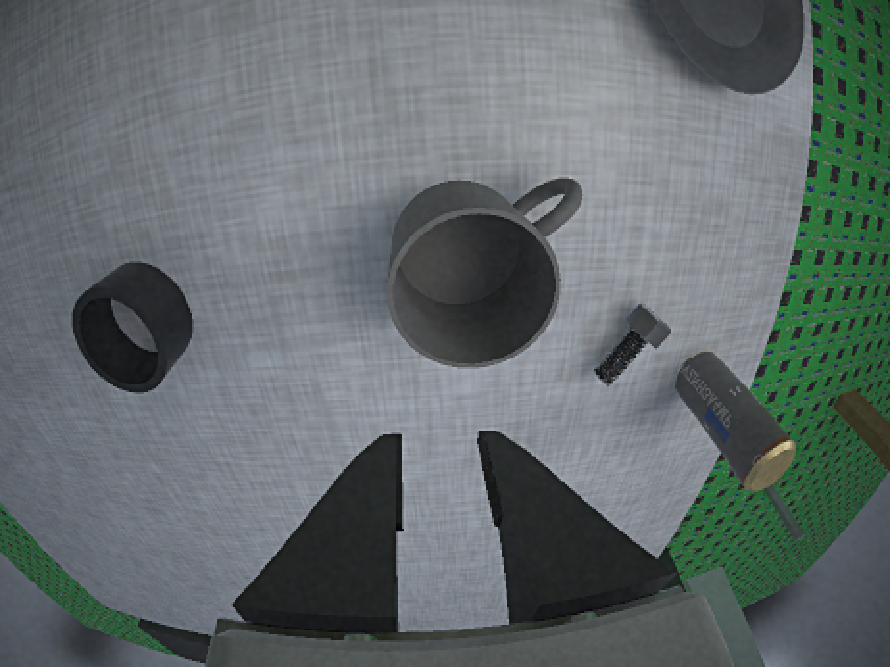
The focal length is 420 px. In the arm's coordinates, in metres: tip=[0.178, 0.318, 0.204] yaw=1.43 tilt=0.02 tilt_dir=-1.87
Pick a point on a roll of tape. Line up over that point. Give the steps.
Roll of tape: at (116, 345)
Spot straight below the gripper: (420, 235)
Error right in the picture: about -0.257 m
Error up in the picture: about -0.080 m
Picture right, in the arm's axes = (cos(yaw), sin(yaw)) = (cos(1.43), sin(1.43)) = (0.140, 0.990)
Picture up, in the arm's axes = (-sin(yaw), cos(yaw)) = (-0.990, 0.140)
Move = error right * picture right + error up * picture up = -0.257 * (0.140, 0.990) + (-0.080) * (-0.990, 0.140) = (0.043, -0.266) m
New position = tip + move = (0.178, 0.318) + (0.043, -0.266) = (0.221, 0.052) m
Distance to move = sqrt(0.043^2 + (-0.266)^2) = 0.269 m
Lined up before moving (within 0.02 m)? 0.269 >= 0.02, so no
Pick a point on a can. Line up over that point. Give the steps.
Can: at (735, 421)
Spot straight below the gripper: (420, 235)
Error right in the picture: about 0.245 m
Error up in the picture: about -0.108 m
Picture right, in the arm's axes = (cos(yaw), sin(yaw)) = (cos(1.43), sin(1.43)) = (0.140, 0.990)
Picture up, in the arm's axes = (-sin(yaw), cos(yaw)) = (-0.990, 0.140)
Move = error right * picture right + error up * picture up = 0.245 * (0.140, 0.990) + (-0.108) * (-0.990, 0.140) = (0.141, 0.227) m
New position = tip + move = (0.178, 0.318) + (0.141, 0.227) = (0.319, 0.545) m
Distance to move = sqrt(0.141^2 + 0.227^2) = 0.267 m
Lined up before moving (within 0.02 m)? 0.267 >= 0.02, so no
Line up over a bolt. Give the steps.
Bolt: at (633, 343)
Spot straight below the gripper: (420, 235)
Error right in the picture: about 0.166 m
Error up in the picture: about -0.075 m
Picture right, in the arm's axes = (cos(yaw), sin(yaw)) = (cos(1.43), sin(1.43)) = (0.140, 0.990)
Picture up, in the arm's axes = (-sin(yaw), cos(yaw)) = (-0.990, 0.140)
Move = error right * picture right + error up * picture up = 0.166 * (0.140, 0.990) + (-0.075) * (-0.990, 0.140) = (0.097, 0.154) m
New position = tip + move = (0.178, 0.318) + (0.097, 0.154) = (0.275, 0.472) m
Distance to move = sqrt(0.097^2 + 0.154^2) = 0.182 m
Lined up before moving (within 0.02 m)? 0.182 >= 0.02, so no
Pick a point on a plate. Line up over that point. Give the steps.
Plate: at (735, 25)
Spot straight below the gripper: (420, 235)
Error right in the picture: about 0.232 m
Error up in the picture: about 0.181 m
Picture right, in the arm's axes = (cos(yaw), sin(yaw)) = (cos(1.43), sin(1.43)) = (0.140, 0.990)
Picture up, in the arm's axes = (-sin(yaw), cos(yaw)) = (-0.990, 0.140)
Move = error right * picture right + error up * picture up = 0.232 * (0.140, 0.990) + 0.181 * (-0.990, 0.140) = (-0.147, 0.255) m
New position = tip + move = (0.178, 0.318) + (-0.147, 0.255) = (0.031, 0.573) m
Distance to move = sqrt((-0.147)^2 + 0.255^2) = 0.294 m
Lined up before moving (within 0.02 m)? 0.294 >= 0.02, so no
